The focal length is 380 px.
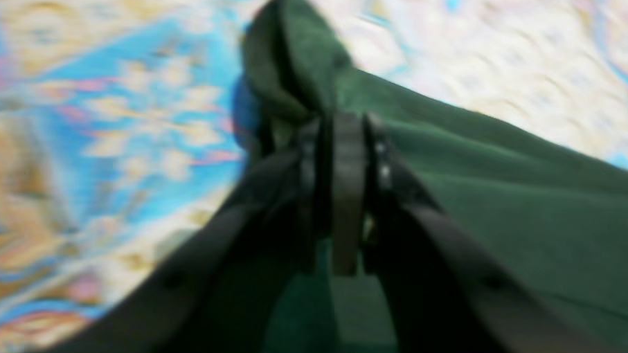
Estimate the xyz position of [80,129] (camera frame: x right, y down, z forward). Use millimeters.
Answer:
(-108, -22, 182)

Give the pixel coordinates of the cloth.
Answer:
(297, 57)

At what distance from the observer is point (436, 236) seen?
0.072 m

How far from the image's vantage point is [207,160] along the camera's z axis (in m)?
0.183

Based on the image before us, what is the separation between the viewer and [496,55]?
0.194m

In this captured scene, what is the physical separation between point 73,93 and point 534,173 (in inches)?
8.72

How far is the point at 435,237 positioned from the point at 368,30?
148mm

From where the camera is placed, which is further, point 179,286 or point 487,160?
point 487,160

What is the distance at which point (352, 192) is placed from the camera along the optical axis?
9.5 cm

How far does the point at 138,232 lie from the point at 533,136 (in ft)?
0.651

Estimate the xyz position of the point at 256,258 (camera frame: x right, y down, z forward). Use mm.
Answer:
(-12, 17, 80)

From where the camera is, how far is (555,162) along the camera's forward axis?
6.92 inches

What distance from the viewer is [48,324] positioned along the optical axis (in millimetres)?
176

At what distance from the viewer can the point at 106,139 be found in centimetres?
18.2

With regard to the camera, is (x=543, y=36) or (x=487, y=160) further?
(x=543, y=36)

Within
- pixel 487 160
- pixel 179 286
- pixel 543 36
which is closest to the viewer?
pixel 179 286

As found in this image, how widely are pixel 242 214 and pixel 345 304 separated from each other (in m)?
0.097

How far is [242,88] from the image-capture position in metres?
0.186
